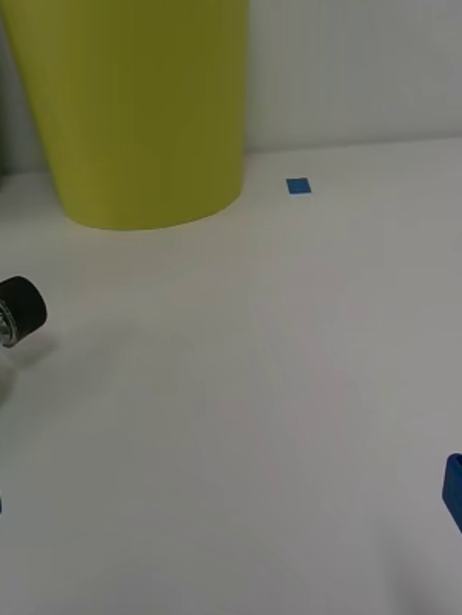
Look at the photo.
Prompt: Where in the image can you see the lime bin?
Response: (x=125, y=40)

